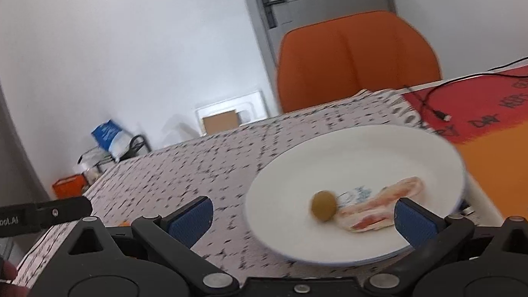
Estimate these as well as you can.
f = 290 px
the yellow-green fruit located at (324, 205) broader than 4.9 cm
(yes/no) No.
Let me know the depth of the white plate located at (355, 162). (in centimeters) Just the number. 31.7
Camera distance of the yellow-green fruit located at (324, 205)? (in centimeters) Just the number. 24.7
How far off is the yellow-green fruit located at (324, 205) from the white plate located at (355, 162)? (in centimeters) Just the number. 8.7
